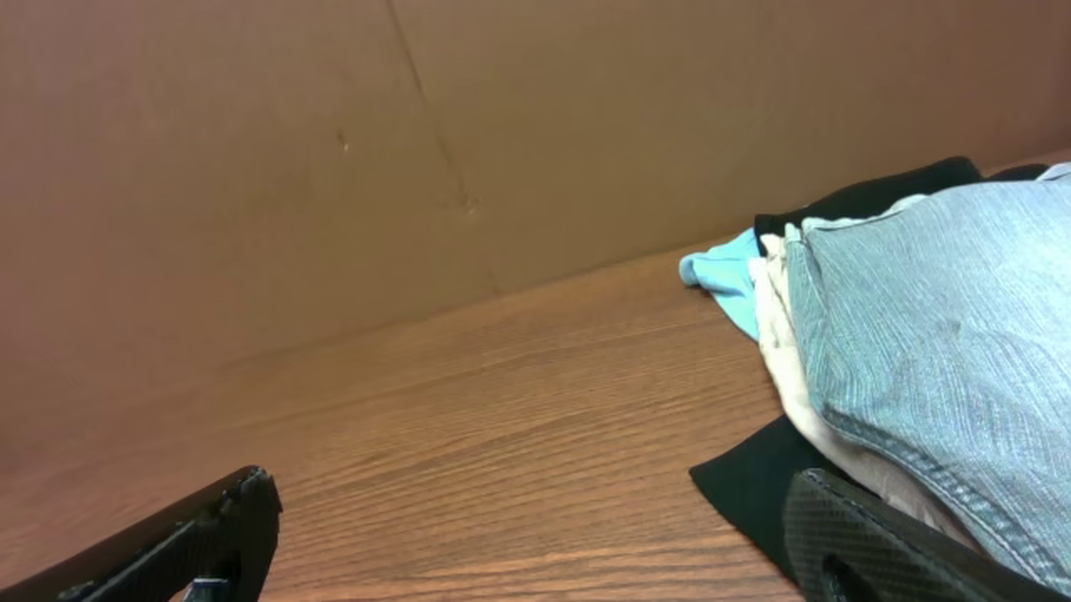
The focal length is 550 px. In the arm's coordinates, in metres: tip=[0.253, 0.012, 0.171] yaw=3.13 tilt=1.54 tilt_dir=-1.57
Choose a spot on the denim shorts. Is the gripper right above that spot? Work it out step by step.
Denim shorts: at (937, 352)
Spot straight below the gripper: below the image
Error right in the image ≈ 0.171 m
Error up in the image ≈ 0.159 m
Image right, in the arm's axes = (cos(yaw), sin(yaw)) = (cos(3.13), sin(3.13)) = (-1.000, 0.012)
Image up, in the arm's axes = (-sin(yaw), cos(yaw)) = (-0.012, -1.000)
Move = error right × image right + error up × image up = 0.171 × (-1.000, 0.012) + 0.159 × (-0.012, -1.000) = (-0.173, -0.157) m
Target = tip + move = (0.253, 0.012) + (-0.173, -0.157) = (0.080, -0.145) m
Length of the move = √((-0.173)² + (-0.157)²) = 0.234 m
Lined up (within 0.02 m)? 0.234 ≥ 0.02, so no
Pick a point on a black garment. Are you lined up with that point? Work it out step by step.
Black garment: at (753, 485)
Spot straight below the gripper: below the image
Error right in the image ≈ 0.071 m
Error up in the image ≈ 0.154 m
Image right, in the arm's axes = (cos(yaw), sin(yaw)) = (cos(3.13), sin(3.13)) = (-1.000, 0.012)
Image up, in the arm's axes = (-sin(yaw), cos(yaw)) = (-0.012, -1.000)
Move = error right × image right + error up × image up = 0.071 × (-1.000, 0.012) + 0.154 × (-0.012, -1.000) = (-0.073, -0.153) m
Target = tip + move = (0.253, 0.012) + (-0.073, -0.153) = (0.180, -0.141) m
Length of the move = √((-0.073)² + (-0.153)²) = 0.170 m
Lined up (within 0.02 m)? 0.170 ≥ 0.02, so no
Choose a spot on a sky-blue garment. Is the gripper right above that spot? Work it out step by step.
Sky-blue garment: at (723, 276)
Spot straight below the gripper: below the image
Error right in the image ≈ 0.125 m
Error up in the image ≈ 0.375 m
Image right, in the arm's axes = (cos(yaw), sin(yaw)) = (cos(3.13), sin(3.13)) = (-1.000, 0.012)
Image up, in the arm's axes = (-sin(yaw), cos(yaw)) = (-0.012, -1.000)
Move = error right × image right + error up × image up = 0.125 × (-1.000, 0.012) + 0.375 × (-0.012, -1.000) = (-0.130, -0.373) m
Target = tip + move = (0.253, 0.012) + (-0.130, -0.373) = (0.123, -0.361) m
Length of the move = √((-0.130)² + (-0.373)²) = 0.395 m
Lined up (within 0.02 m)? 0.395 ≥ 0.02, so no
